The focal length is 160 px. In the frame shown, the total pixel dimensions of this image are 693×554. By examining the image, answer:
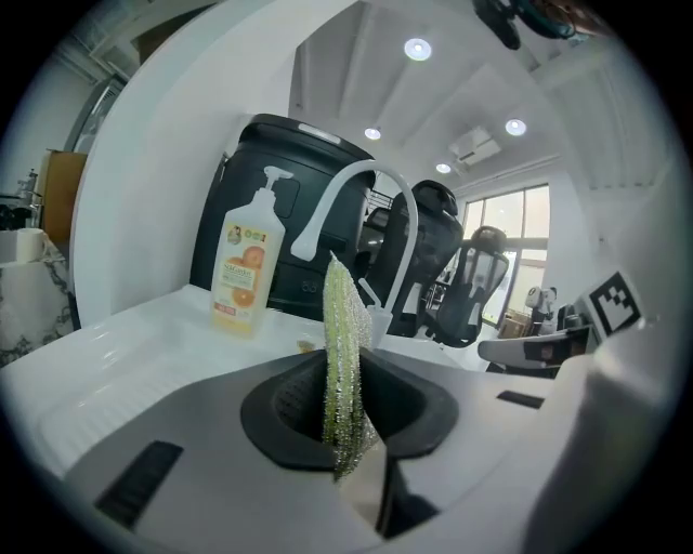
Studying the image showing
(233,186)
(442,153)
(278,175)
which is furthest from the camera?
(442,153)

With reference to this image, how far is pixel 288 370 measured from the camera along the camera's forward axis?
0.243 ft

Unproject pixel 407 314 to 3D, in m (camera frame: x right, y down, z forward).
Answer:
(0.309, 0.205, 0.756)

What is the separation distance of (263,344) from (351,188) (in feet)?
1.701

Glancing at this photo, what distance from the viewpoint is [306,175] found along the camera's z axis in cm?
45.3

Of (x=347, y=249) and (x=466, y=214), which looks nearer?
(x=347, y=249)

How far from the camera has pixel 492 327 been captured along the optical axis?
317.1 cm

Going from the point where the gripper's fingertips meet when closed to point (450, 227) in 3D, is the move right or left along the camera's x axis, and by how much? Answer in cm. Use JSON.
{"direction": "right", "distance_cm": 52.4}

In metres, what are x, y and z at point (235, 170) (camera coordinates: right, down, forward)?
(-0.331, -0.312, 0.393)

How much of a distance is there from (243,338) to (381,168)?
365 millimetres

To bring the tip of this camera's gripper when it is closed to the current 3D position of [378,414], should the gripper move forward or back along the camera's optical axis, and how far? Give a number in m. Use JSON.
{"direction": "back", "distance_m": 0.032}

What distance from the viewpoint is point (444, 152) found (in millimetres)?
4011

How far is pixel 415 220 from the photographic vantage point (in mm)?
291

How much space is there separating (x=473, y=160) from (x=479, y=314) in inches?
220.19

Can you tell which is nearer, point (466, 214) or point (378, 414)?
point (378, 414)

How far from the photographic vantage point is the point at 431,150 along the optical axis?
408.6 centimetres

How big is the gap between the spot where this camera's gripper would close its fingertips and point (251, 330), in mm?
237

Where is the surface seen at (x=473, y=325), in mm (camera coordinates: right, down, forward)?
(885, 360, 919)

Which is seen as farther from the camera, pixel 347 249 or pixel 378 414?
pixel 347 249

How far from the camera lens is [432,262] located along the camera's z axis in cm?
76.4

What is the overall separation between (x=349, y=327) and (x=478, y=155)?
6217 mm

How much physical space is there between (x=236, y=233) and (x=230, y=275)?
6.8 cm

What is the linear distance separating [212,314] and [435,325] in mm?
1175

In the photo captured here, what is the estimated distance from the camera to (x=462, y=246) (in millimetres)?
899

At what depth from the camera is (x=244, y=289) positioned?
24.0 cm

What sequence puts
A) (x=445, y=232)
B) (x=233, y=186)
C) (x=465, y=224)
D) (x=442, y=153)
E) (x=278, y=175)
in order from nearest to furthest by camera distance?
(x=278, y=175) → (x=233, y=186) → (x=445, y=232) → (x=442, y=153) → (x=465, y=224)

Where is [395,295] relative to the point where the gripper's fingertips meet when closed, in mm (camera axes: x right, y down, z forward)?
(95, -7, 208)
